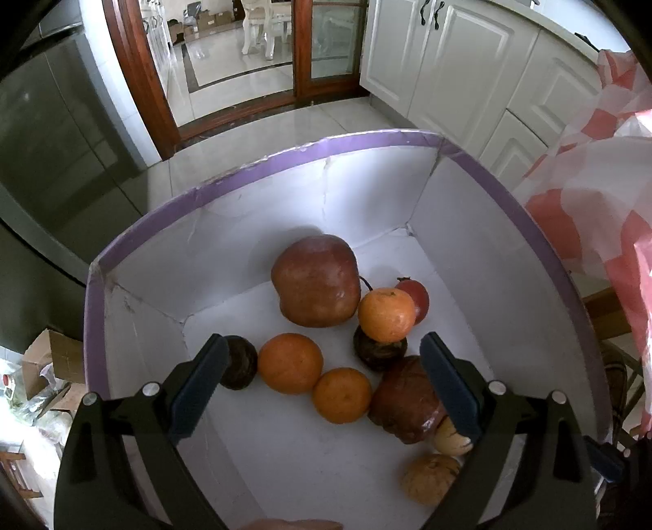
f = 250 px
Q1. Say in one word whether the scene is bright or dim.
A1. Bright

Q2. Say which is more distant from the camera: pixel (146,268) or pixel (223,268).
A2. Pixel (223,268) is farther.

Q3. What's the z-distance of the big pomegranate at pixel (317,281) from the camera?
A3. About 156 mm from the camera.

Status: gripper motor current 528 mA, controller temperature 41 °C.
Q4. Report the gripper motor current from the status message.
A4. The gripper motor current is 528 mA.

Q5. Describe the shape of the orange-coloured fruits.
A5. Round, roughly spherical.

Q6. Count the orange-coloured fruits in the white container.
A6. Three.

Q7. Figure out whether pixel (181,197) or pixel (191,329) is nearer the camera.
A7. pixel (181,197)

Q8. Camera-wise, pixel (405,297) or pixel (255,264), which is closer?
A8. Pixel (405,297).

